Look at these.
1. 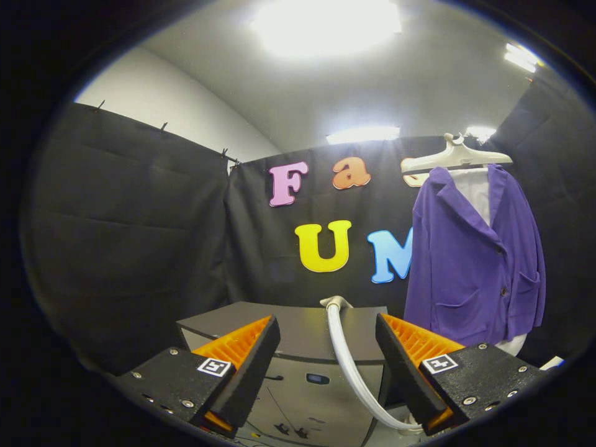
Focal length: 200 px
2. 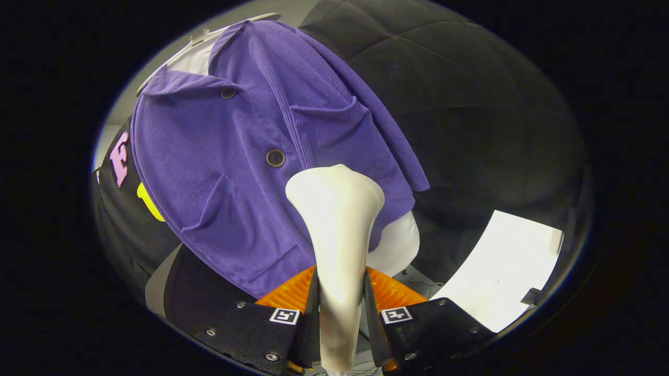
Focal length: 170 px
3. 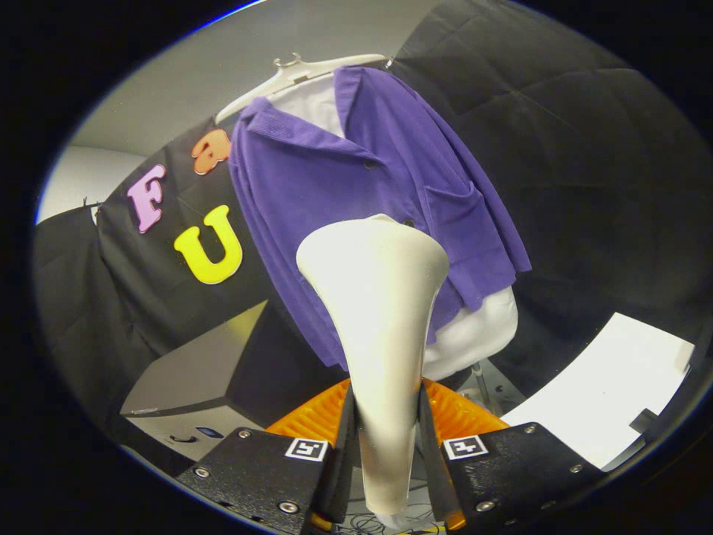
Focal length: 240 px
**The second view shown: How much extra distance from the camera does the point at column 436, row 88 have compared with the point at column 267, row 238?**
205 mm

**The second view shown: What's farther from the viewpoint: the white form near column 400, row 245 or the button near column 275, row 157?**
the white form

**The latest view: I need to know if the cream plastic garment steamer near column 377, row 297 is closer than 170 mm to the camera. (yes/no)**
yes

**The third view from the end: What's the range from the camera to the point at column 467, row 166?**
414 mm

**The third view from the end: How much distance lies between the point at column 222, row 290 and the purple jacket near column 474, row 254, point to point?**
1193 mm

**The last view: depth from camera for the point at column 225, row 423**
219 mm

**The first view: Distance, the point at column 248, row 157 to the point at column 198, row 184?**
1261 mm

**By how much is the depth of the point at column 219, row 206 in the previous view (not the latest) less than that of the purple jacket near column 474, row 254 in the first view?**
175 mm

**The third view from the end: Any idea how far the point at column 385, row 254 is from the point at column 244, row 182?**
997 mm

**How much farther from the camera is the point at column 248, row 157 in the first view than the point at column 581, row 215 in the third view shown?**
1749 mm

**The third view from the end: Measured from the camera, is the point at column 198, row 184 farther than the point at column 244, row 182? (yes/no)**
no

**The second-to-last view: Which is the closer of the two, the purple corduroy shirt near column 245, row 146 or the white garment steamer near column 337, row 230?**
the white garment steamer

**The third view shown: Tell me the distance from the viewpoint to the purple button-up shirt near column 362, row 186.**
351 mm

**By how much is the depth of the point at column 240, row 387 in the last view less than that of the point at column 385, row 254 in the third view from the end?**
690 mm

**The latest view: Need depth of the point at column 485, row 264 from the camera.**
360 mm

